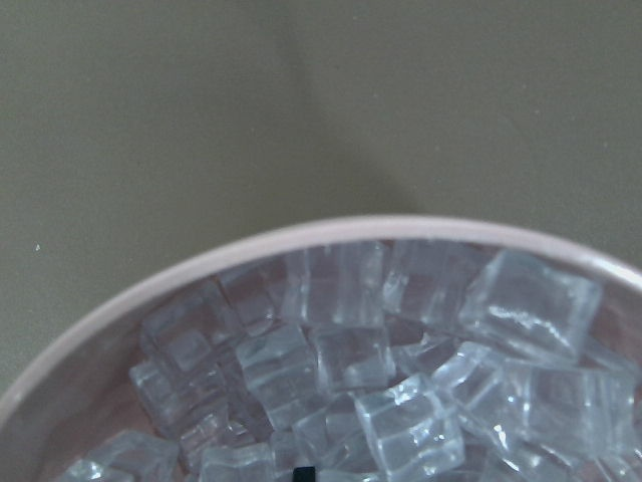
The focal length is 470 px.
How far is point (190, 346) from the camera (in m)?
0.160
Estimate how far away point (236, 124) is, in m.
0.172
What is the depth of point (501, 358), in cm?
15.0
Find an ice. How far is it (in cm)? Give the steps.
Position in the image: (527, 306)
Opposite edges: (513, 349), (546, 265)
Apparent span = sqrt((546 - 513)^2 + (349 - 265)^2) = 90 px
True span ≈ 3.0 cm
Distance = focal length * true span / apparent span = 470 * 3.0 / 90 = 15.7 cm
